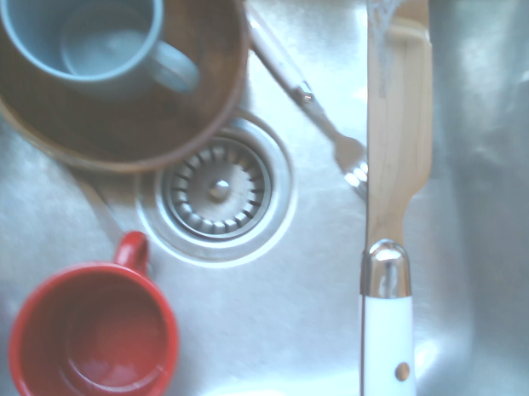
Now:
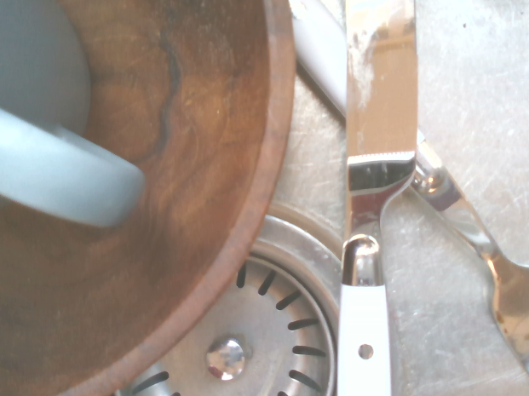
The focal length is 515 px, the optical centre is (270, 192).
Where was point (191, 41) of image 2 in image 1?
[207, 39]
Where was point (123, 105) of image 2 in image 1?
hidden
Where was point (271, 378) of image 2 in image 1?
[240, 199]
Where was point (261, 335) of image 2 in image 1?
[235, 179]
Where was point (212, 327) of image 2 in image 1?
[212, 176]
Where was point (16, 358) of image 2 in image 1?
[136, 161]
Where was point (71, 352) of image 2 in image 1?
[161, 156]
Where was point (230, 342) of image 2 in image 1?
[220, 183]
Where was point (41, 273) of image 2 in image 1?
[140, 136]
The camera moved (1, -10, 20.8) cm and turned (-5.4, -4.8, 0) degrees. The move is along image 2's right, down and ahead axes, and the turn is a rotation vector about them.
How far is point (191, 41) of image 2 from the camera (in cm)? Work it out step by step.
In image 1: (207, 39)
Lens distortion: small
Without the rotation = (207, 39) rotated by (5.4, 4.8, 0) degrees = (249, -14)
Disparity in x = 249 - 191 = 58 px
Pixels from centre = 249 - 270 = -21 px
Depth = (focal length × move right - pixels from centre × move ahead) / disparity = (515 × 1 - (-21) × 20.8) / 58 = (515 - (-436.8)) / 58 = 951.8 / 58 = 16.4 cm
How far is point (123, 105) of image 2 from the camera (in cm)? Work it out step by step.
In image 1: hidden, so can't triangulate
Depth by eye ≈ 16.5 cm
